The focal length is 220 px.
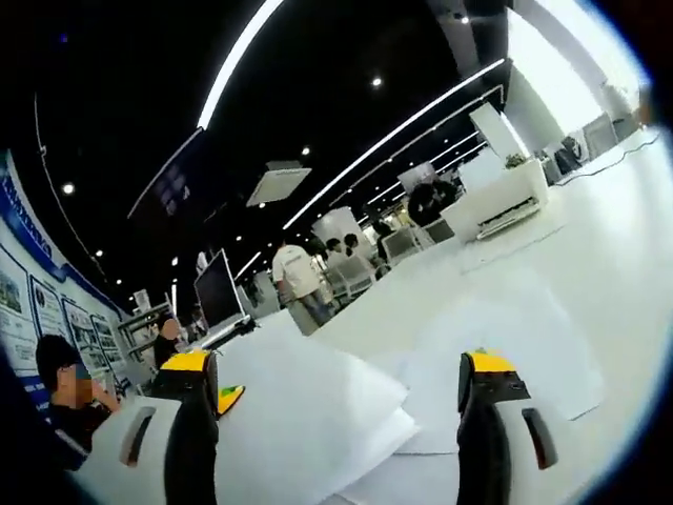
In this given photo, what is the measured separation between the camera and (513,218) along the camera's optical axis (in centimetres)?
49.9

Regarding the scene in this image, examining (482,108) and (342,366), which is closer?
(342,366)

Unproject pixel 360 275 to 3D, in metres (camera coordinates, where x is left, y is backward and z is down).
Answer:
(-0.312, -2.983, 0.266)

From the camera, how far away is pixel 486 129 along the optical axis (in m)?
3.77

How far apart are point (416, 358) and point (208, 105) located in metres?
2.05

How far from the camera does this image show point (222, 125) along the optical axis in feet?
6.48

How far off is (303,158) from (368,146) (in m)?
1.40

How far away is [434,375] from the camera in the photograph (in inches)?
7.94

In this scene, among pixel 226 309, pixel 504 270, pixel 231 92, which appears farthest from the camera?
pixel 231 92

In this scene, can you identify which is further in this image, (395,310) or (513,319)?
(395,310)

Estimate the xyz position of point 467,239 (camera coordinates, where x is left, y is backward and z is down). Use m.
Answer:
(-0.468, -0.698, -0.058)

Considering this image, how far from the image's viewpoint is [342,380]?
0.16 metres

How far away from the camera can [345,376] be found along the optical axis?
165 millimetres

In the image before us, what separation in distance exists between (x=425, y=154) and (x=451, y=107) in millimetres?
1493

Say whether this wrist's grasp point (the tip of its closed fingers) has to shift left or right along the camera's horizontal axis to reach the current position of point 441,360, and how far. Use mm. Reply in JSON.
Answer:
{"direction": "right", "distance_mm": 112}

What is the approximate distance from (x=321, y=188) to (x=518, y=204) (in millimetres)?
4457

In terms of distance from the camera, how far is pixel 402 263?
1101 mm

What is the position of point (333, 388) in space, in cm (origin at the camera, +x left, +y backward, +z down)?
(0.3, -15.7, 10.8)

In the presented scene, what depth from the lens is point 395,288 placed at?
0.68 metres

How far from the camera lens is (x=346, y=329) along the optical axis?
0.54 m

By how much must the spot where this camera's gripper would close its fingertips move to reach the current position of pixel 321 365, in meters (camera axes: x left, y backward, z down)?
(0.026, -0.063, 0.049)

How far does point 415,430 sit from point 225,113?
273.3cm

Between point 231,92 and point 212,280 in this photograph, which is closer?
point 212,280

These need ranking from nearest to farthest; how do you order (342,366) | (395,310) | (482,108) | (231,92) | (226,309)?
(342,366)
(395,310)
(226,309)
(231,92)
(482,108)

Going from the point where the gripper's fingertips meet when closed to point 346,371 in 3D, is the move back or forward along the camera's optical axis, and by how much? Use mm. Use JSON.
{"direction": "forward", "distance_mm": 40}

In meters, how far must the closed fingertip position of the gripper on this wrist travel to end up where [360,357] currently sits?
0.25

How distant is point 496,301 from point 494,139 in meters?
5.68
